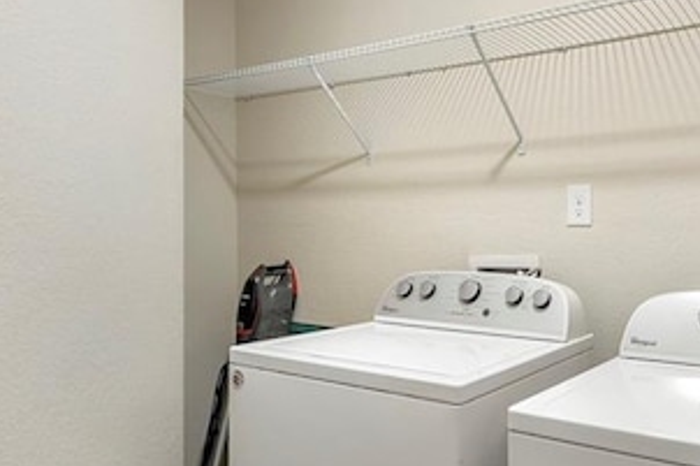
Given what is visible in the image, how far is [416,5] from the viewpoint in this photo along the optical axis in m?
2.09

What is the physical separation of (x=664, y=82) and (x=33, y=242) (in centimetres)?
155

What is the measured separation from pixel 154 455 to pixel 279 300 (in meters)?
0.71

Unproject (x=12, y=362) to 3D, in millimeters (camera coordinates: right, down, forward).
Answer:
(-612, 252, 1319)

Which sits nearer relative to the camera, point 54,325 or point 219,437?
point 54,325

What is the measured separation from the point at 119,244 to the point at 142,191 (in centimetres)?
18

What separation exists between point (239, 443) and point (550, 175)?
112 cm

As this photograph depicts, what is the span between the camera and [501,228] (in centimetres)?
183

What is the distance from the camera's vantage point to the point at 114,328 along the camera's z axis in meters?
1.67

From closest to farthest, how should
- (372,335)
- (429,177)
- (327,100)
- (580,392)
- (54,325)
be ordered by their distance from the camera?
(580,392) → (54,325) → (372,335) → (429,177) → (327,100)

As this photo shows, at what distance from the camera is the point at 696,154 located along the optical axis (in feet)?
4.59

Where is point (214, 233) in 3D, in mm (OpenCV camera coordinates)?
(-521, 3, 2686)

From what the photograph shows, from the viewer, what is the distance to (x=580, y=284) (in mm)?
1622

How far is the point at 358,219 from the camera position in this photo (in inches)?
89.9

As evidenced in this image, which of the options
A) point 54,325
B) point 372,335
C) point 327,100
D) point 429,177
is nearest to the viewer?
point 54,325

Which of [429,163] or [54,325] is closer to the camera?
[54,325]

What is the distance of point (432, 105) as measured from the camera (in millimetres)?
2050

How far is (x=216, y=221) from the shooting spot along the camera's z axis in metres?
2.70

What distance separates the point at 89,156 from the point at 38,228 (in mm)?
249

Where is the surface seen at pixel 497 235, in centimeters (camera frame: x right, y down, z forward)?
(49, 1, 184)

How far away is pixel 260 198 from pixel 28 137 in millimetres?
1328

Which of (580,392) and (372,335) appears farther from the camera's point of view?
(372,335)

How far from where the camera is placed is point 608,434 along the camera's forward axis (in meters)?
0.82
